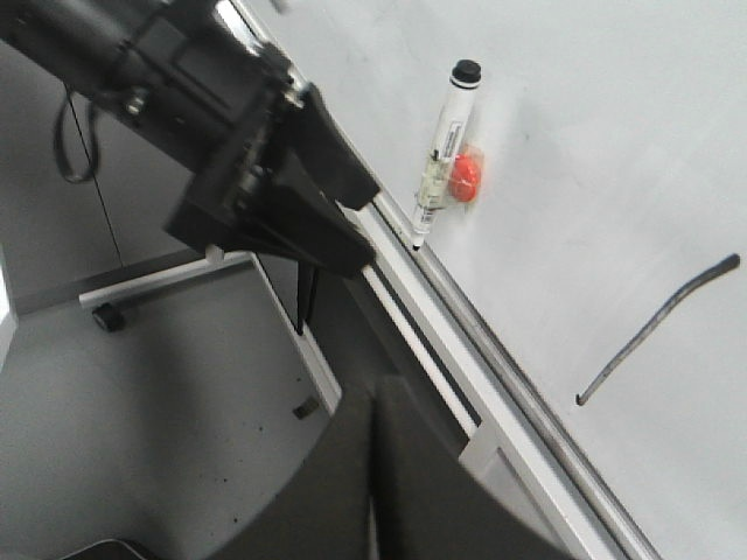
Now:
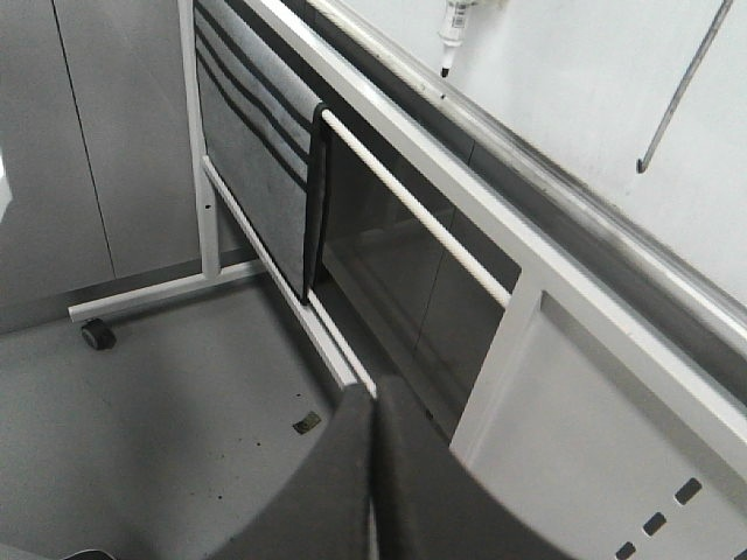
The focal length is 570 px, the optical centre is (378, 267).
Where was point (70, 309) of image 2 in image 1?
[80, 297]
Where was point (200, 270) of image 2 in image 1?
[203, 255]
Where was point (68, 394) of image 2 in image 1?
[82, 377]
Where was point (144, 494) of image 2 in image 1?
[155, 475]
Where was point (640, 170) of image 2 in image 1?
[578, 403]
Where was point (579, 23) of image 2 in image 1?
[532, 263]
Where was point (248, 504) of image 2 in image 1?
[250, 486]
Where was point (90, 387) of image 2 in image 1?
[102, 371]
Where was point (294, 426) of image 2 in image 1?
[294, 411]
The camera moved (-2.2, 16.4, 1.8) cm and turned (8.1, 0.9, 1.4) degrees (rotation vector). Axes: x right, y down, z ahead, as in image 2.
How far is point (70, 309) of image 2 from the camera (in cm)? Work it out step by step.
Match in image 1: (80, 297)
Lens distortion: small
Corrected for the turn = (80, 297) rotated by (-8.1, -0.9, -1.4) degrees = (65, 387)
Parallax in y = 387 - 309 = 78 px
Pixels from centre = 387 - 267 = 120 px
Depth = (focal length * move down - pixels from centre * move ahead) / parallax = (570 * 16.4 - 120 * 1.8) / 78 = (9348 - 216) / 78 = 9132 / 78 = 117.1 cm
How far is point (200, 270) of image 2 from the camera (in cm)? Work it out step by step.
Match in image 1: (203, 255)
Lens distortion: small
Corrected for the turn = (203, 255) rotated by (-8.1, -0.9, -1.4) degrees = (193, 341)
Parallax in y = 341 - 270 = 71 px
Pixels from centre = 341 - 267 = 74 px
Depth = (focal length * move down - pixels from centre * move ahead) / parallax = (570 * 16.4 - 74 * 1.8) / 71 = (9348 - 133.2) / 71 = 9214.8 / 71 = 129.8 cm
